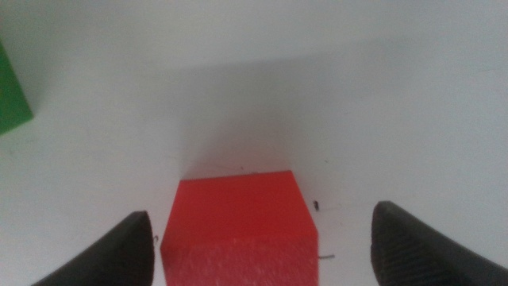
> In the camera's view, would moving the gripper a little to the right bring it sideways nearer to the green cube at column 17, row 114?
no
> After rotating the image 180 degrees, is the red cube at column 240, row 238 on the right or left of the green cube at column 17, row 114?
left
